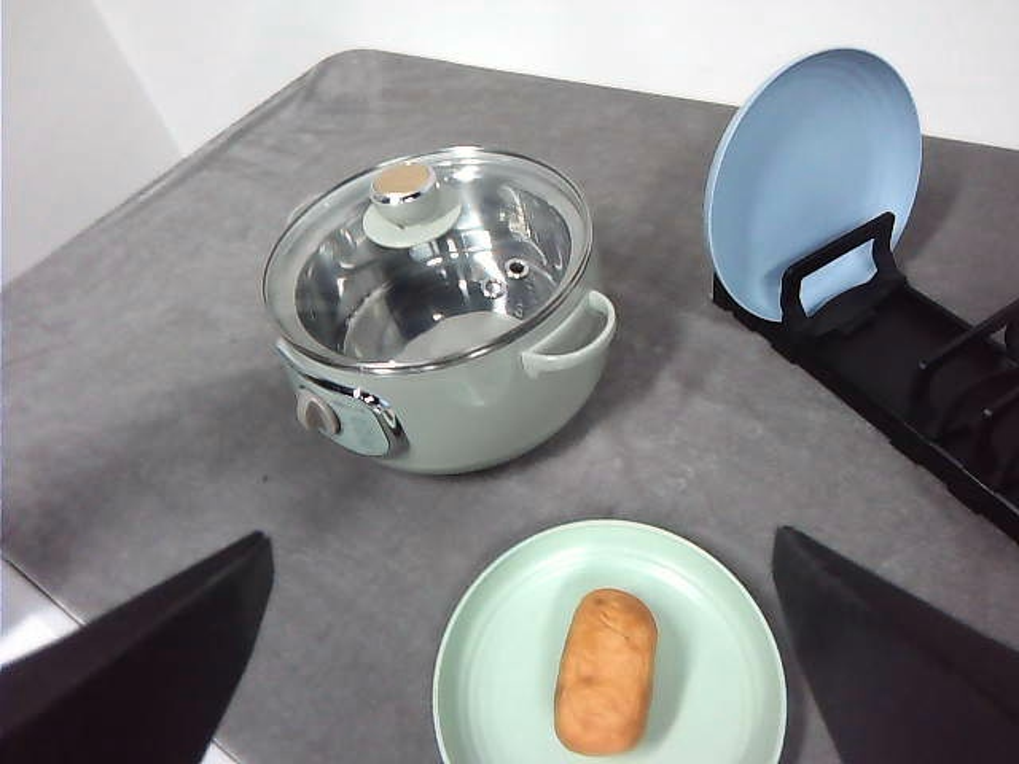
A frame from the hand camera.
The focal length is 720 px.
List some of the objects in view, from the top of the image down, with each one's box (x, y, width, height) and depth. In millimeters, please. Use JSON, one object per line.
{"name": "blue plate", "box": [705, 49, 217, 273], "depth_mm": 552}
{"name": "glass pot lid", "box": [263, 146, 328, 228], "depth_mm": 612}
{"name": "black dish rack", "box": [713, 212, 306, 331], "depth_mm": 508}
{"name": "light green plate", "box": [433, 520, 354, 244], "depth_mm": 416}
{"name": "brown bread roll", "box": [554, 589, 104, 165], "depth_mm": 385}

